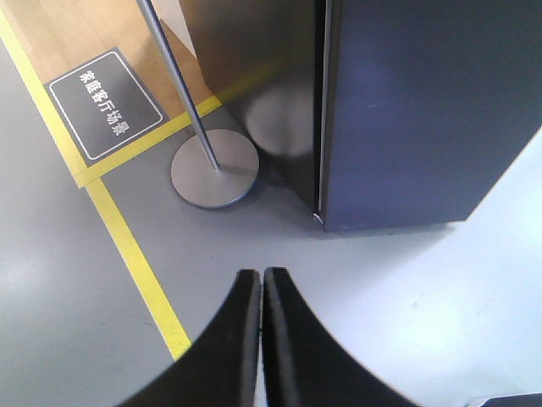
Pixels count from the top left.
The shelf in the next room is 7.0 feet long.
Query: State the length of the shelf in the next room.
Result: The shelf in the next room is 7.0 feet long.
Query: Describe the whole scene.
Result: The camera looks down at a smooth grey floor marked with yellow lines and a dark label with white Chinese writing. A metal pole on a round base stands near some tall dark panels. Dark gripper parts reach in from the bottom of the view.
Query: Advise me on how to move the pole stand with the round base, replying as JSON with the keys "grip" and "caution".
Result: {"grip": "Hold the pole firmly and keep it upright while moving it", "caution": "Go slowly so that the base doesn't knock the dark panels beside it"}
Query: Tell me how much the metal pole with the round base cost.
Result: I can't tell from the photo what the metal pole with the round base cost.
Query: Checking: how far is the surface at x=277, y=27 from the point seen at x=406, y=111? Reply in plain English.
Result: 0.246 m
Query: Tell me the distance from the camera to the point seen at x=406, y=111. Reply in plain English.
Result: It's 0.656 m away.
